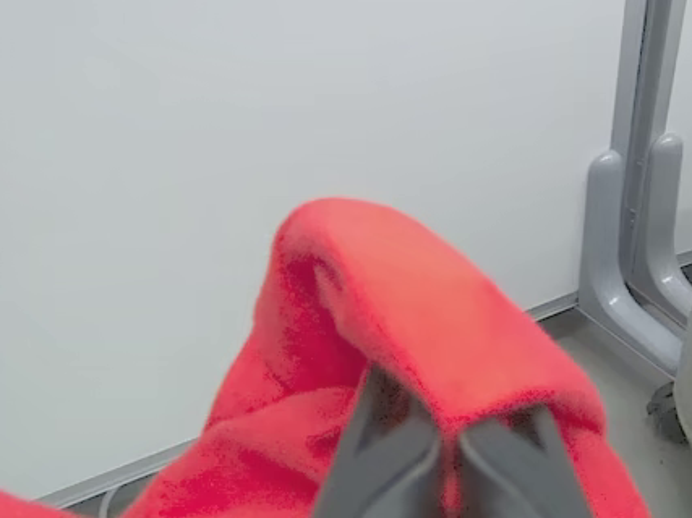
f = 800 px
[INFO] camera-to-spot at pixel (68, 491) distance: 69 cm
[INFO] line length the spot at pixel (127, 99) to the spot at pixel (29, 138): 7 cm
[INFO] the spot at pixel (68, 491) to the spot at pixel (170, 266) straight line: 22 cm
[INFO] farther item, the spot at pixel (503, 96) vs the spot at pixel (127, 99): The spot at pixel (503, 96)
[INFO] the spot at pixel (616, 149) depth (from camera): 76 cm
[INFO] depth reading for the spot at pixel (170, 266): 63 cm
